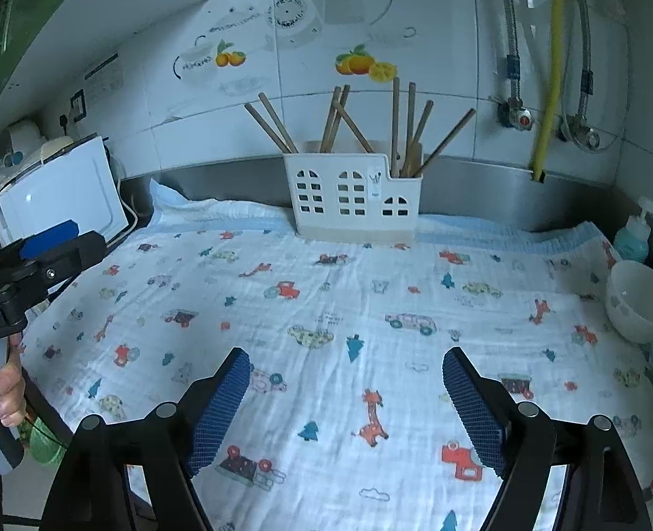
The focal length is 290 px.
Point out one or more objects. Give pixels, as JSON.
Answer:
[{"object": "white bowl", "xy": [642, 303]}, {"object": "blue soap bottle", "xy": [632, 237]}]

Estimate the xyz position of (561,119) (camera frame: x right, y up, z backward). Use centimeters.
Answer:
(39.2, 25.4, -32.8)

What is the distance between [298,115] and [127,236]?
47.4 centimetres

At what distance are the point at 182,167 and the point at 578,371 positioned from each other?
75.1cm

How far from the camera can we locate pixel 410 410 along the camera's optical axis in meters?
0.219

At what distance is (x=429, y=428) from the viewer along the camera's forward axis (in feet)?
0.663

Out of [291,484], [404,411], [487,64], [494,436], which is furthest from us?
[487,64]

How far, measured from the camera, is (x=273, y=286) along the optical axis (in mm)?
374

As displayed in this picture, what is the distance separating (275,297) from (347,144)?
253 mm

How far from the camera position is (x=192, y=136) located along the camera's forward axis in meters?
0.524

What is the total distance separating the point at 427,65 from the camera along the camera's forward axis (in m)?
0.362

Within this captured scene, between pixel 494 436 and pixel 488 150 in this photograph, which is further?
pixel 488 150

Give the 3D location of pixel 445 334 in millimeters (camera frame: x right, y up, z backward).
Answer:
(124, -72, -282)

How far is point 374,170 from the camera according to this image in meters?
0.367

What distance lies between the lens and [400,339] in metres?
0.286

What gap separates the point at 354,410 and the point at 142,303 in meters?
0.334

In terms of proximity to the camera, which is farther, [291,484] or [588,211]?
[588,211]

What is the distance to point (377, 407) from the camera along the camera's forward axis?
227 millimetres
